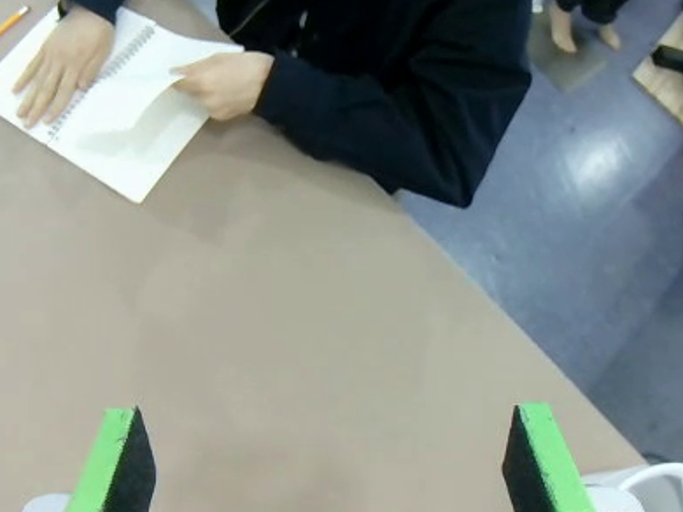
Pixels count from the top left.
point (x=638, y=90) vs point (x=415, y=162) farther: point (x=638, y=90)
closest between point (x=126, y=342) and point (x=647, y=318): point (x=126, y=342)
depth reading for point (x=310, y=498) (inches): 23.3
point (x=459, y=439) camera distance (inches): 25.0
